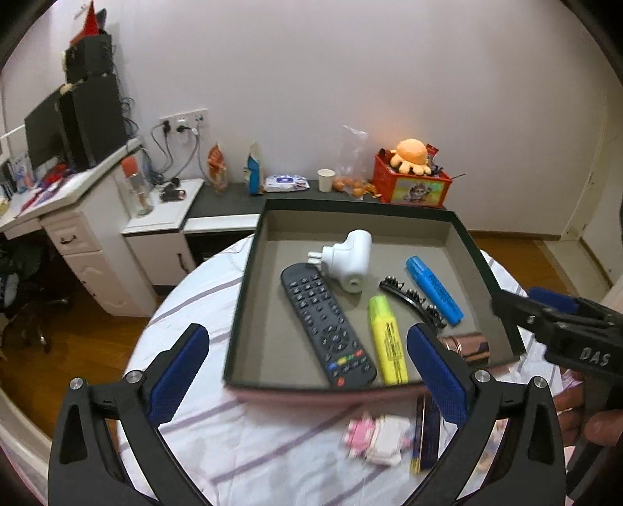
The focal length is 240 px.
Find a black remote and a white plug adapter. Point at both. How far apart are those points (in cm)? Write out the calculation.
Black remote: pixel (329, 325), depth ~ 22.4 cm
White plug adapter: pixel (349, 259), depth ~ 24.4 cm
Offset in the image plane ~ 6.7 cm
Depth offset = 24.4 - 22.4 = 2.0 cm
Distance = sqrt(offset in the image plane**2 + depth offset**2) = sqrt(6.7**2 + 2.0**2) = 7.0 cm
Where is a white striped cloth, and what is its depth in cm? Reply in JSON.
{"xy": [203, 311], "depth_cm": 24.8}
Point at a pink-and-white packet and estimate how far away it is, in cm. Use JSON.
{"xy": [376, 440], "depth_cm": 14.3}
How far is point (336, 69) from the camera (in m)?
0.769
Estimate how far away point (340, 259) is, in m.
0.249
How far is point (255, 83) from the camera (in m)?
0.794
